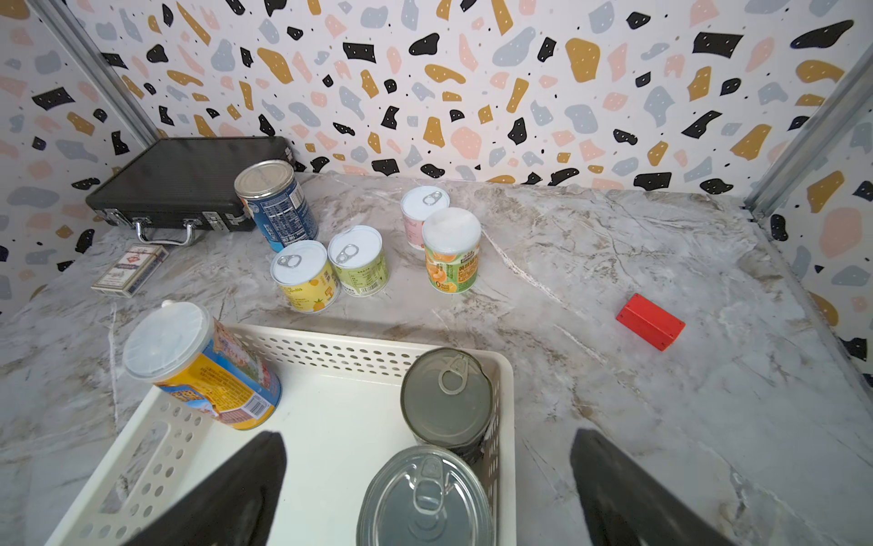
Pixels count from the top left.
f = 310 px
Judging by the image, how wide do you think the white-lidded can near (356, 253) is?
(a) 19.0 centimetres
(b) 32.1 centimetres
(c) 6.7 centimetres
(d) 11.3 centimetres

c

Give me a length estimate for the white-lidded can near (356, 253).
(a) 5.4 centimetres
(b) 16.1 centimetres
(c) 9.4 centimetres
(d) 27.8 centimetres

c

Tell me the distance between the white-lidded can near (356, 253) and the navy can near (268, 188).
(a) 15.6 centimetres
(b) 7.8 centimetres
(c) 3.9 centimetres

a

